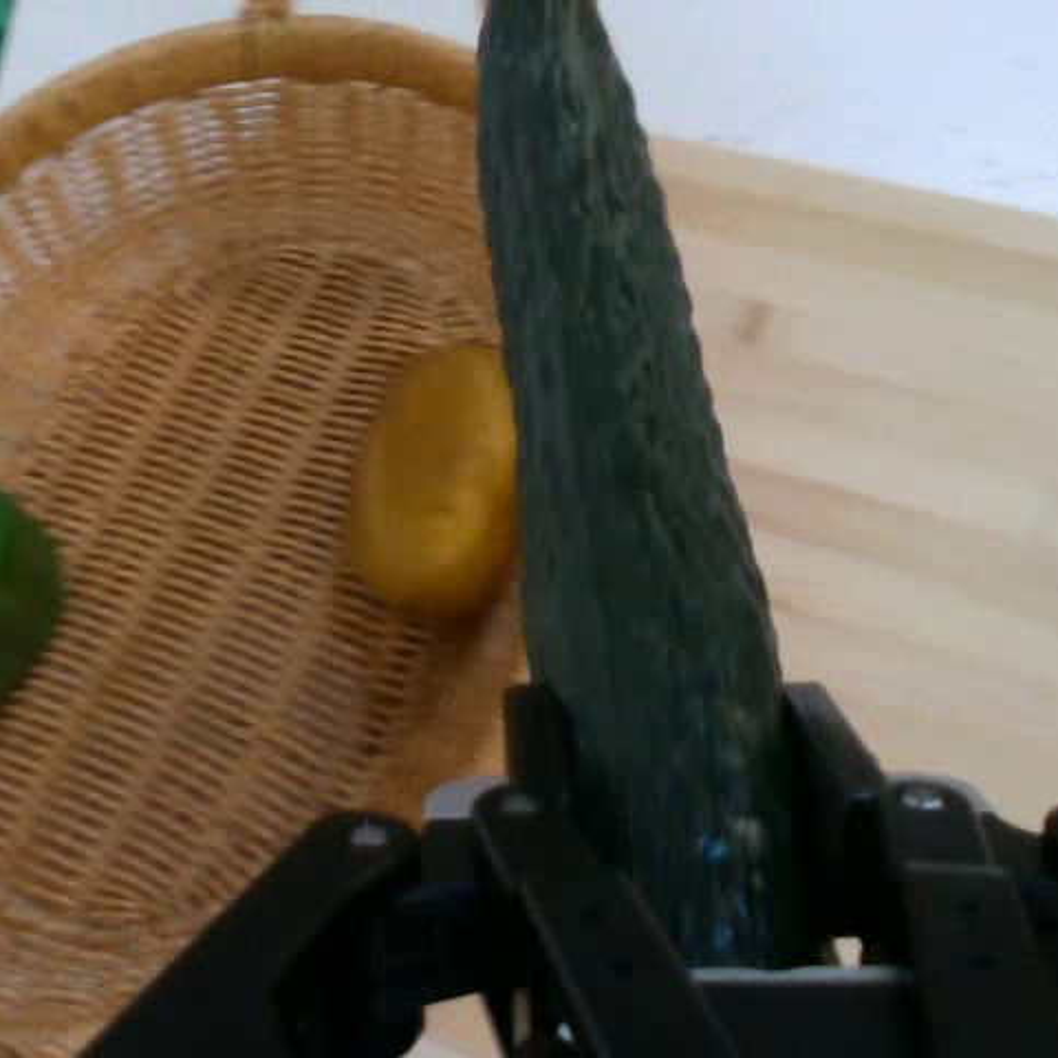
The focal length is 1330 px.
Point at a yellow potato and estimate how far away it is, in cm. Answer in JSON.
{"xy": [437, 472], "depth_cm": 39.4}
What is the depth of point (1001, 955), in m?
0.102
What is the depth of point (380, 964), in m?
0.129
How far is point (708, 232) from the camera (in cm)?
51.0
